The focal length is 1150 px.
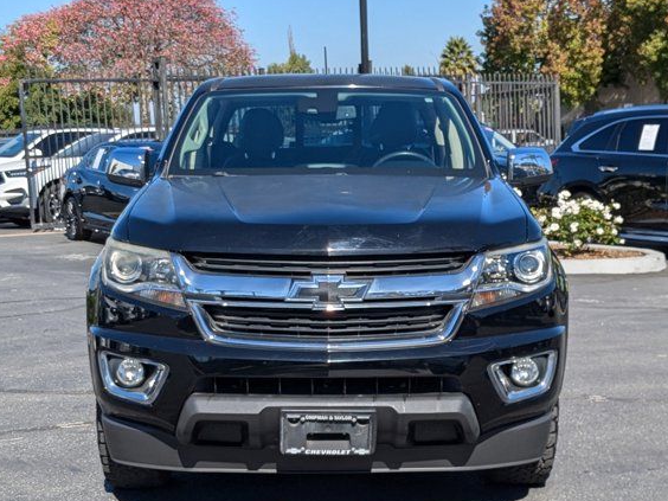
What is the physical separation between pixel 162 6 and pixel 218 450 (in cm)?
4312

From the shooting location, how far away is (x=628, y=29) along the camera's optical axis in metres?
51.1

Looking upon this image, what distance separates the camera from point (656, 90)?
180 feet

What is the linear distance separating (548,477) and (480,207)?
53.9 inches

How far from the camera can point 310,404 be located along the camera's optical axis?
4.06 m

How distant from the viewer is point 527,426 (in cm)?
431

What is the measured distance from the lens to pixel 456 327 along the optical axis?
4162 millimetres

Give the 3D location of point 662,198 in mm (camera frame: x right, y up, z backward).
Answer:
(3793, 601, -13298)

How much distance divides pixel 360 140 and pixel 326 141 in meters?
0.17

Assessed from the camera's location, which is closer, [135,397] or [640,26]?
[135,397]

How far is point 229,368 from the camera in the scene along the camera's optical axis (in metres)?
4.08

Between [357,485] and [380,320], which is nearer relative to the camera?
[380,320]

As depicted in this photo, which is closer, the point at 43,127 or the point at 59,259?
the point at 59,259

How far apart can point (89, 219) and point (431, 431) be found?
12.8m

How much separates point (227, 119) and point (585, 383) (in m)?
2.84

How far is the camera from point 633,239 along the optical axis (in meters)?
13.9

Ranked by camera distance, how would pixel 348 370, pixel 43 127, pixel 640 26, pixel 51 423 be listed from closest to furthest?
pixel 348 370 < pixel 51 423 < pixel 43 127 < pixel 640 26

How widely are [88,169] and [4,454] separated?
1104 cm

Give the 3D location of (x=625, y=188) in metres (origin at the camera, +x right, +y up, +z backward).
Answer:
(3.47, 0.73, -13.69)

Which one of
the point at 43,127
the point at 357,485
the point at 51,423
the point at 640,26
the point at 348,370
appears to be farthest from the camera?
the point at 640,26

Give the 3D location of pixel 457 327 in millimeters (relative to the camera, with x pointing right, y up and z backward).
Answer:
(447, -278, -4162)

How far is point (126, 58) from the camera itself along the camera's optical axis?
45.1 m

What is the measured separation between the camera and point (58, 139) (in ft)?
63.0
